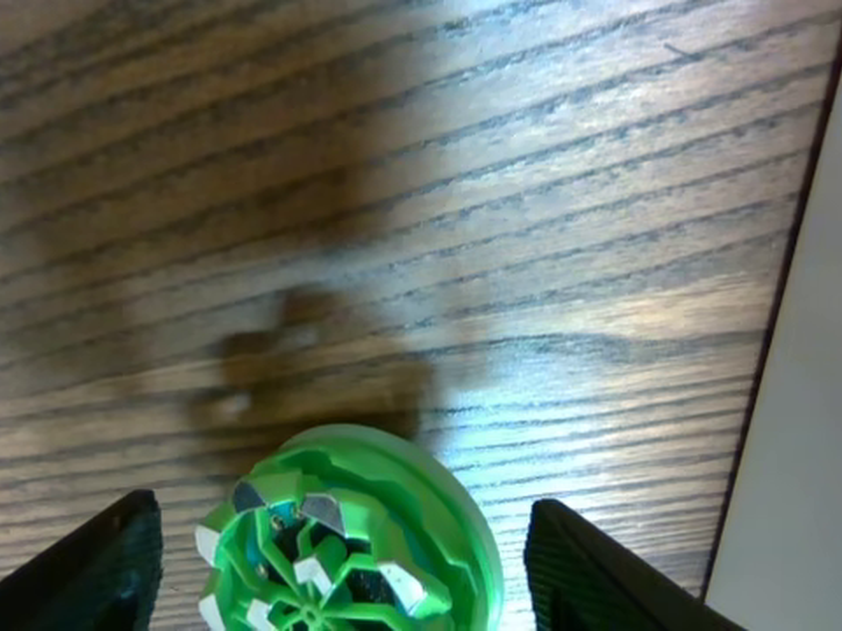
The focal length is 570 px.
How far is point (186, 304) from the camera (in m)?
0.102
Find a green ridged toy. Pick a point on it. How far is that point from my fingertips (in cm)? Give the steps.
Where the fingertips would meet: at (343, 519), depth ≈ 9.5 cm
Green ridged toy: at (348, 537), depth ≈ 8.9 cm
Ahead = object depth - fingertip depth = 8.9 - 9.5 = -0.6 cm
Right of the fingertips ≈ 0.1 cm
Down from the fingertips ≈ 0.1 cm
Straight-line distance = sqrt(ahead^2 + right^2 + down^2) = sqrt((-0.6)^2 + 0.1^2 + 0.1^2) = 0.6 cm
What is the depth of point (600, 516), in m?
0.128
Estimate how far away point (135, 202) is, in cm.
9.3
